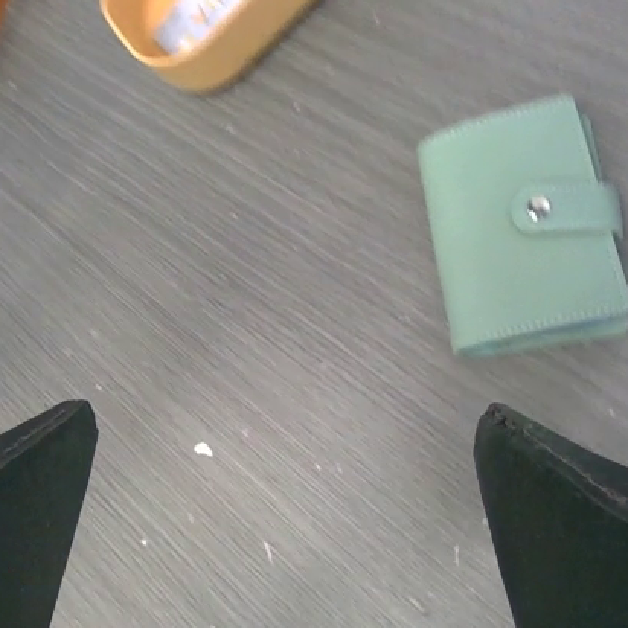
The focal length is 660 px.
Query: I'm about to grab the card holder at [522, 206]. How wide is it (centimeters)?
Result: I'd estimate 7.9 cm.
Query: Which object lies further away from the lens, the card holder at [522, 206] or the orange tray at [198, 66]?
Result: The orange tray, I'd say.
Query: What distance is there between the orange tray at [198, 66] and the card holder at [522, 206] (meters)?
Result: 0.197 m or so.
